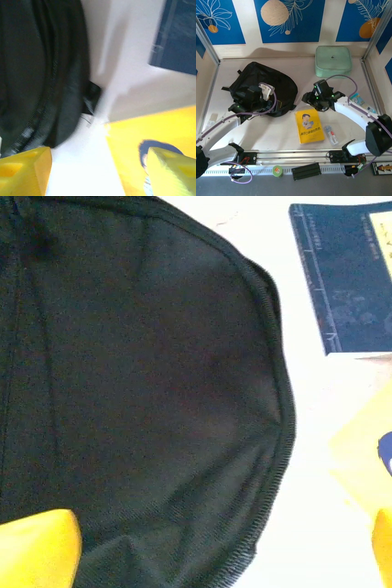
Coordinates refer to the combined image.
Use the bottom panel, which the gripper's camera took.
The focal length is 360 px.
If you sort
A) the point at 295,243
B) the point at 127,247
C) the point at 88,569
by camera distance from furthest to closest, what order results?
the point at 295,243 → the point at 127,247 → the point at 88,569

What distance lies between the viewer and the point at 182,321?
0.808 ft

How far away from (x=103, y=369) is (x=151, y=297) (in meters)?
0.06

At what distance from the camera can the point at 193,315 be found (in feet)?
0.81

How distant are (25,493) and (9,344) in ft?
0.32

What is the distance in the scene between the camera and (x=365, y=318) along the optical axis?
325mm

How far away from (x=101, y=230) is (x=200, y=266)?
8.3 centimetres

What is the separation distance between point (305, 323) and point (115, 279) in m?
0.17

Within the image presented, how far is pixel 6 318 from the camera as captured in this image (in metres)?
0.25

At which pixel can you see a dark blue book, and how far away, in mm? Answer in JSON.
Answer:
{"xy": [370, 275], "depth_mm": 346}

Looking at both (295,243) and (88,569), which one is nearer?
(88,569)

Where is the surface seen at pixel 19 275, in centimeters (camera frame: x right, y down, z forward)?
(-12.1, -8.1, 25.5)

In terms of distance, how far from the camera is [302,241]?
0.36 metres

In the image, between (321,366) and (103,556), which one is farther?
(321,366)

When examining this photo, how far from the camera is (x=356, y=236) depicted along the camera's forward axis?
1.197 ft

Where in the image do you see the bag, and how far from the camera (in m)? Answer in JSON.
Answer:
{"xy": [108, 377], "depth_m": 0.243}

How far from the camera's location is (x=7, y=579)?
0.224 ft

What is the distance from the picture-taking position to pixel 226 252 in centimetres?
25.0

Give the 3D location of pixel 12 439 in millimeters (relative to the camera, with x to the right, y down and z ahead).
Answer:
(-113, 30, 229)
